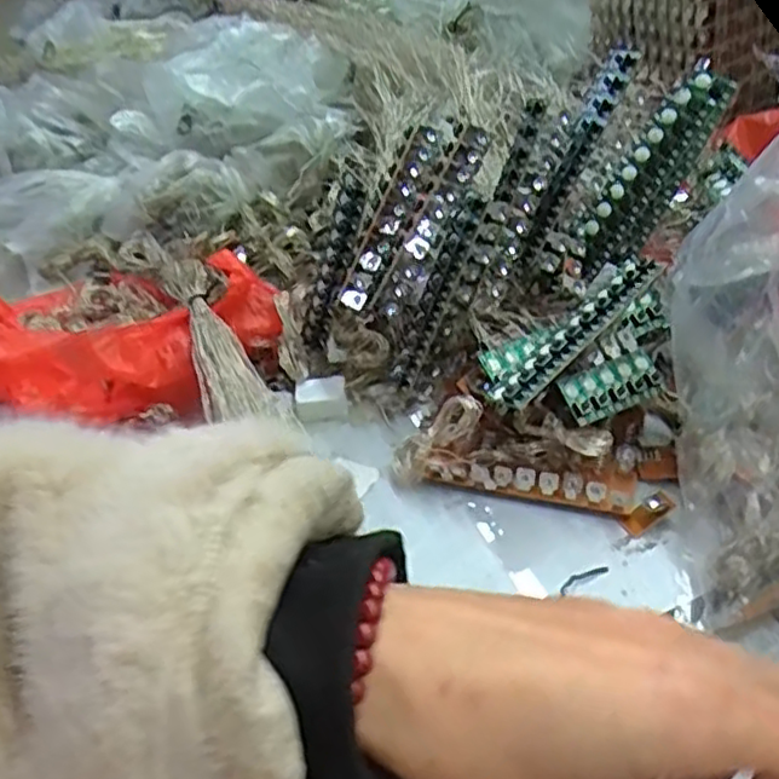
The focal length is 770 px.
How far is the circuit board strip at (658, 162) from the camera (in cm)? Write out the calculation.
Edge pixels: (718, 75), (583, 277)
Actual size ~ 11.0 cm
Apparent size = sqrt((718 - 583)**2 + (277 - 75)**2) = 243 px
Depth = focal length * actual size / apparent size = 770 * 11.0 / 243 = 34.9 cm
